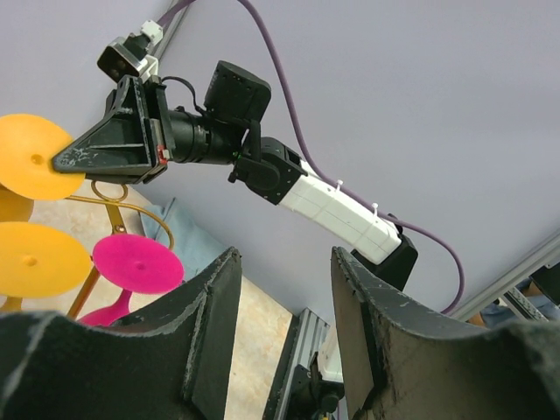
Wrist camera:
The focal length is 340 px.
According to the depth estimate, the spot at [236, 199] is 917 millimeters from the camera.
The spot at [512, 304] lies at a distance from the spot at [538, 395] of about 1073 millimeters.
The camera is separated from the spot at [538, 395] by 32 millimeters.
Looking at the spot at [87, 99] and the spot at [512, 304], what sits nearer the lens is the spot at [87, 99].
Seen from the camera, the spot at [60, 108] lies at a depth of 724 millimeters.
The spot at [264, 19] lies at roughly 754 millimeters from the camera.
